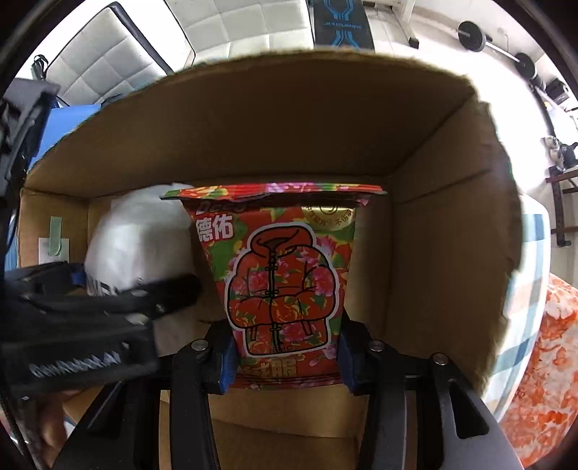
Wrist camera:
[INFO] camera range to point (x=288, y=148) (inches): 4.3
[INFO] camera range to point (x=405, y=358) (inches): 2.8
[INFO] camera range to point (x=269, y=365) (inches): 3.5
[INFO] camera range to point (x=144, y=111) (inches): 2.7
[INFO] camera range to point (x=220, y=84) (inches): 2.4
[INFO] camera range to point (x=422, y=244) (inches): 4.0
